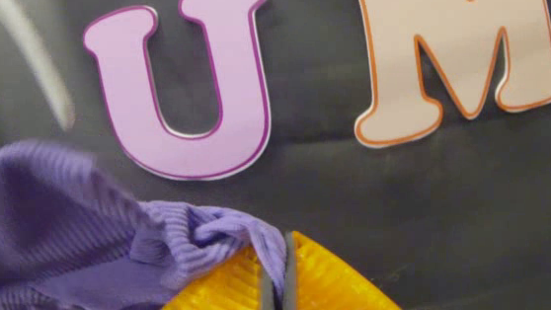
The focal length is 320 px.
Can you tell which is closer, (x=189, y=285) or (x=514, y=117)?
(x=189, y=285)

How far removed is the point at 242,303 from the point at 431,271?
0.42 meters

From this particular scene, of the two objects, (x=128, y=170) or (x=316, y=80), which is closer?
(x=316, y=80)

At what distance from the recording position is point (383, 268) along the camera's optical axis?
413 millimetres

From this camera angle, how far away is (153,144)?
16.13 inches

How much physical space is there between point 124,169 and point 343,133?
31.2cm

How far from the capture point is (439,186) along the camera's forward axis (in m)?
0.37

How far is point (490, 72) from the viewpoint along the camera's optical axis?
0.32 metres

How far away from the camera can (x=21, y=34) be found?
0.39 meters

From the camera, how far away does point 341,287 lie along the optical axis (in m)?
0.10

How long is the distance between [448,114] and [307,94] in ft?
0.59

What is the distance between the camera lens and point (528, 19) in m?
0.28

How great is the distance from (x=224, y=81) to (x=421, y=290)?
1.498ft

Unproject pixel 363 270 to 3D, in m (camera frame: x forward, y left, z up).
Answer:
(0.418, -0.125, -0.193)

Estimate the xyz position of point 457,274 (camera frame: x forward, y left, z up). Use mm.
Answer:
(403, -279, -227)

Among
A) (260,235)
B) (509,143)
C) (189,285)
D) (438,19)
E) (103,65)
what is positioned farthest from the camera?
(103,65)

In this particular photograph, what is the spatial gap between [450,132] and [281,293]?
0.34m

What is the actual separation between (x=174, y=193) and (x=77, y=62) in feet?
0.89

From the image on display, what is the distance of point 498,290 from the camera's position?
0.40 meters

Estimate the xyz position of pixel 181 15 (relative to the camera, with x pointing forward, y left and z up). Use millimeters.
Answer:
(355, 124, 200)

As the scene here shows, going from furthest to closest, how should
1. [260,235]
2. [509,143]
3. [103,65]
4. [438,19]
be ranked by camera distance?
[103,65] > [509,143] > [438,19] > [260,235]

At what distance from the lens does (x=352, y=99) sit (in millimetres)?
354

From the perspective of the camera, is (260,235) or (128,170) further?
(128,170)
